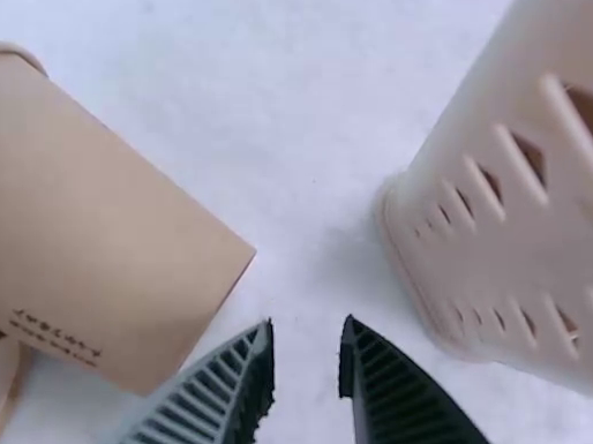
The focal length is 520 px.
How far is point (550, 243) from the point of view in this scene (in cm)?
8.8

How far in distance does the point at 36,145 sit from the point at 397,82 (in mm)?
117

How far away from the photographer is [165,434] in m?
0.094

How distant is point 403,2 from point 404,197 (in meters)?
0.077

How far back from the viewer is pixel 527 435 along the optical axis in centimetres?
17.4

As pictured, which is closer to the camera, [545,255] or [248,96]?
[545,255]

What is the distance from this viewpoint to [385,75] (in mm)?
184

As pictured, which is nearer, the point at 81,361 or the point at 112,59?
the point at 81,361

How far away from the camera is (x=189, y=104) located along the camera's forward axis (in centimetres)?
18.2

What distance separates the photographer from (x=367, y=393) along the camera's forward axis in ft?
0.353

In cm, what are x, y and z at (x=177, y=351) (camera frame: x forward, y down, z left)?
(12.5, 3.1, 2.9)

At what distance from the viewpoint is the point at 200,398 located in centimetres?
10.4

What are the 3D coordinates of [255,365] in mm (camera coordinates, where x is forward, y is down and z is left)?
(117, 32, 9)

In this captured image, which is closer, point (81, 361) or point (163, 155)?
point (81, 361)

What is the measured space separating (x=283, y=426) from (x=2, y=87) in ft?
0.419

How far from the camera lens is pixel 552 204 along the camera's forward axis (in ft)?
0.270

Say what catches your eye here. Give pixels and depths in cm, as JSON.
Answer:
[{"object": "cup", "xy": [61, 254], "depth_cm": 12.1}, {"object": "basket", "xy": [545, 198], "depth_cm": 8.4}]

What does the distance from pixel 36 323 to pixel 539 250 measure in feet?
0.364
